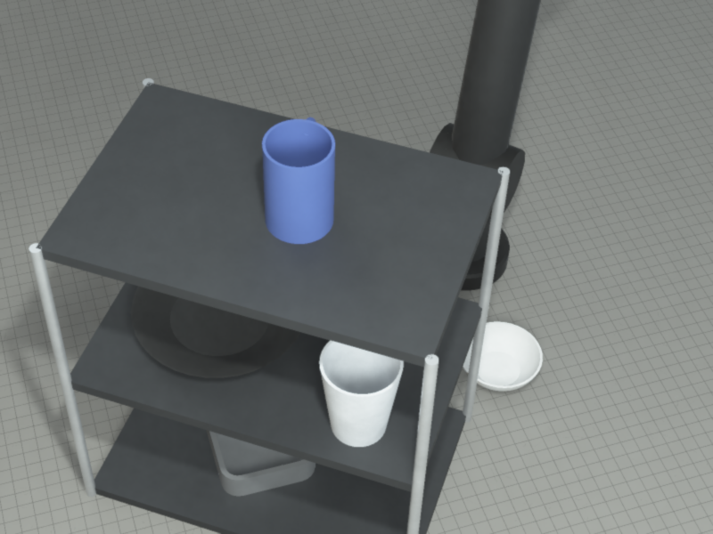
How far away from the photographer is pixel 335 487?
5.605ft

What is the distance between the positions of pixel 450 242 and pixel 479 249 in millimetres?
551

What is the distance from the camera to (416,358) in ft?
4.221

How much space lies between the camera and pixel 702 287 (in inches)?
77.44

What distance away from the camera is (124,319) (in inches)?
62.70

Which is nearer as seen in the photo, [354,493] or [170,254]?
[170,254]

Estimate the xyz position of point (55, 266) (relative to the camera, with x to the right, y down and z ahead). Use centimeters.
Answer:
(-43.9, -0.1, 196.1)

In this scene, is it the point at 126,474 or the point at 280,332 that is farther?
the point at 126,474

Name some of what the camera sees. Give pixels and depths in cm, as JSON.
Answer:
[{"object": "cup", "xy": [358, 377], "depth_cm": 149.2}, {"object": "bowl", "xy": [506, 357], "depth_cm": 186.7}]

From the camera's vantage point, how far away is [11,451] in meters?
1.748

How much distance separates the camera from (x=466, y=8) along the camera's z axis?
7.833ft

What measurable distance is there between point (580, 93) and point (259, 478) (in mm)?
935

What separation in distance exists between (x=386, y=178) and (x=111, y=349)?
0.389m

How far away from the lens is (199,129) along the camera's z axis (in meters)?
1.484

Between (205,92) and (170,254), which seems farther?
(205,92)

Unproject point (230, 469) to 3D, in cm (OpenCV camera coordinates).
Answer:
(-16.1, 25.9, 171.9)

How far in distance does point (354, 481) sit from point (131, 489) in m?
0.282

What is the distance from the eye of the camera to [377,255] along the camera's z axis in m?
1.367
